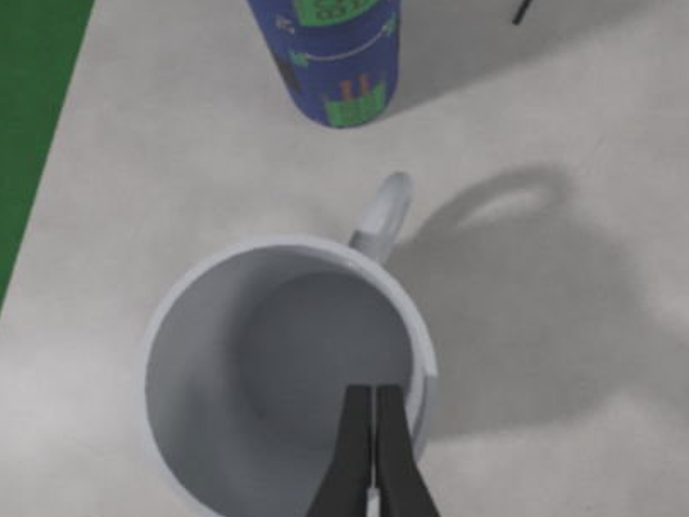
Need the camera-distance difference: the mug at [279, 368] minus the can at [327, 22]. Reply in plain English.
Depth difference is 8.7 centimetres.
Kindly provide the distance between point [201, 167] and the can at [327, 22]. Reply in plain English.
I'd say 12.5 centimetres.
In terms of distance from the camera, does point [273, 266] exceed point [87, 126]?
Nope
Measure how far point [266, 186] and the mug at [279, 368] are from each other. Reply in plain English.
I'd say 8.5 centimetres.
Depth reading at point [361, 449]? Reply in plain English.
13.1 centimetres, roughly.
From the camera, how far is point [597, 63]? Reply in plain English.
The depth is 27.0 centimetres.
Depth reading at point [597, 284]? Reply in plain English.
Its depth is about 25.9 centimetres.
